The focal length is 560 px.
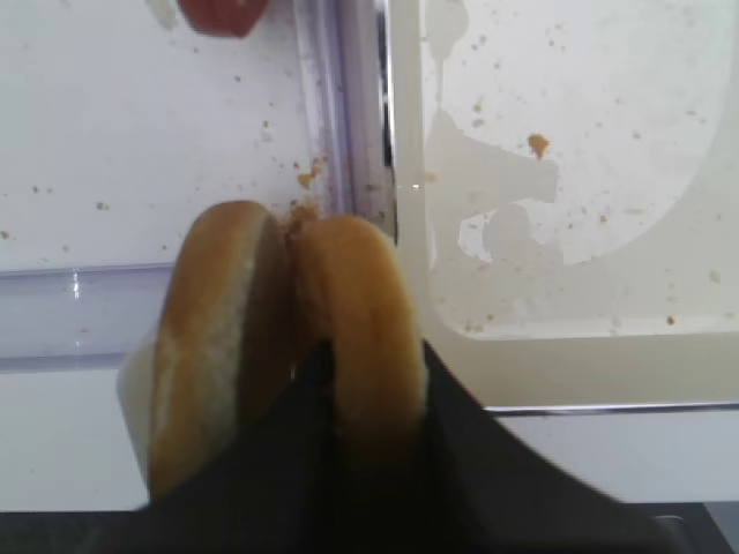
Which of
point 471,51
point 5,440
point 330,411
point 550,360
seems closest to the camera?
point 330,411

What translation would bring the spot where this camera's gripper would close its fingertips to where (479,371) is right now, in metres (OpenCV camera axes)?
(0.032, 0.009, 0.050)

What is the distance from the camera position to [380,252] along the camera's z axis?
99 mm

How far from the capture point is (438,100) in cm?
15.5

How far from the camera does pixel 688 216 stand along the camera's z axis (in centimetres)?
16.4

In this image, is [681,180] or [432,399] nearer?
[432,399]

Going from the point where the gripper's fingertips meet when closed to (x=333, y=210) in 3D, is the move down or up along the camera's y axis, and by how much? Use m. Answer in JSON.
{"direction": "up", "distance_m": 0.040}

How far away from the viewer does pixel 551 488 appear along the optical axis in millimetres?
65

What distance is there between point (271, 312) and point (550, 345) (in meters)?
0.10

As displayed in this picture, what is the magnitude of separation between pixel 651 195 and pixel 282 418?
128mm

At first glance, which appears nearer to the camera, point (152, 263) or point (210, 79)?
point (210, 79)

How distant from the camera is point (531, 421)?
0.636 ft

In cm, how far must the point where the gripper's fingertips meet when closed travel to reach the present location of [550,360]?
7.5

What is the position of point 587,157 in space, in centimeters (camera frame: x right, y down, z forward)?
(6.0, -2.6, 15.9)

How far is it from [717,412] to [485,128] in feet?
0.41

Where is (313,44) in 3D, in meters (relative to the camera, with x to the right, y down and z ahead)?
(-0.016, -0.056, 0.153)

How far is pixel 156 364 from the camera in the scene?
96 mm

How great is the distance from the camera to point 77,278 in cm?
18.0

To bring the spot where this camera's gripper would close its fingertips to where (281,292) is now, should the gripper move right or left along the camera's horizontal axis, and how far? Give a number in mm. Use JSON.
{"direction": "left", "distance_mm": 21}

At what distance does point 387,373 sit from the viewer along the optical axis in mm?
89

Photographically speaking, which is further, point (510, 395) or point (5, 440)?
point (5, 440)

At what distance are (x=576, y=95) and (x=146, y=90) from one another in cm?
11.8

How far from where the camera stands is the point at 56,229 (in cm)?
17.5

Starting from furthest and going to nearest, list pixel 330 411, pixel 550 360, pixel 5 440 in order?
1. pixel 5 440
2. pixel 550 360
3. pixel 330 411

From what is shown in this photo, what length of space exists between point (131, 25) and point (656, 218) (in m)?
0.16

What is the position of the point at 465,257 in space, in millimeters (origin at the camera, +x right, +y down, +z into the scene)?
(29, 2, 171)

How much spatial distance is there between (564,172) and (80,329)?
0.522ft
